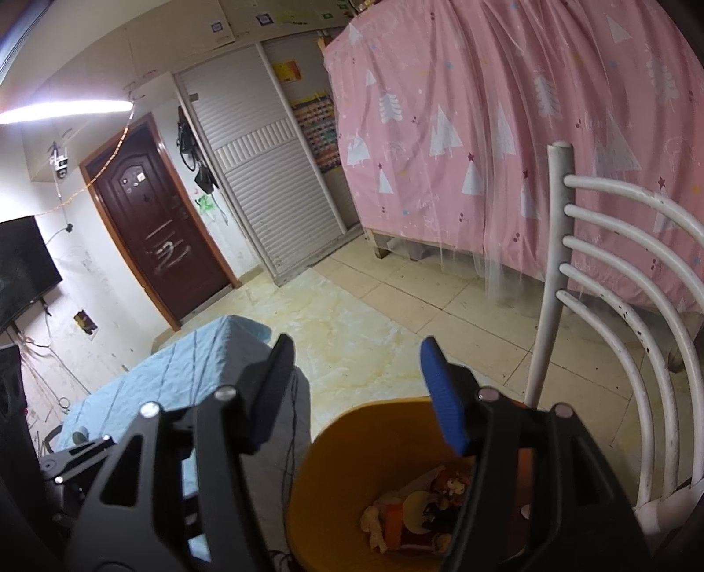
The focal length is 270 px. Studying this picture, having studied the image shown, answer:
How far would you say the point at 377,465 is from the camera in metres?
0.325

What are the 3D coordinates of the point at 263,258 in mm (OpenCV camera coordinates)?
(-746, -150, 2083)

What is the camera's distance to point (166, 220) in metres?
2.144

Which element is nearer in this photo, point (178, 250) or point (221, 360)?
point (221, 360)

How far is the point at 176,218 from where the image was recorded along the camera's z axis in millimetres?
2194

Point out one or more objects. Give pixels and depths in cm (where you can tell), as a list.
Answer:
- brown door (154, 220): 206.7 cm
- white metal chair (616, 308)

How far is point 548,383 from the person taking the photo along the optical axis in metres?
0.739

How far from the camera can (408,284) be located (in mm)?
1566

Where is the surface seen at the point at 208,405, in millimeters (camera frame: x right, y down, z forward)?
(-45, 39, 66)

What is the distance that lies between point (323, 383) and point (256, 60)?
93.10 inches

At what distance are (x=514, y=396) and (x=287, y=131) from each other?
7.317ft

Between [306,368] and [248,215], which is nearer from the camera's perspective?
[306,368]

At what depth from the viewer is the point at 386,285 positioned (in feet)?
5.380

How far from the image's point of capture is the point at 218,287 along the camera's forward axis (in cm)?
256.2

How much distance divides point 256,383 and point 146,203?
2864mm

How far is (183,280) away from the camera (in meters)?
2.345

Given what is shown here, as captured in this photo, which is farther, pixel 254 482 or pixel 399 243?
pixel 399 243

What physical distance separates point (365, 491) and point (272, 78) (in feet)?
8.030
